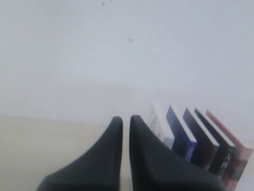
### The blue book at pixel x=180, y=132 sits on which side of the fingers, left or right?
right

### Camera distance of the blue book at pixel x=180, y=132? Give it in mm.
348

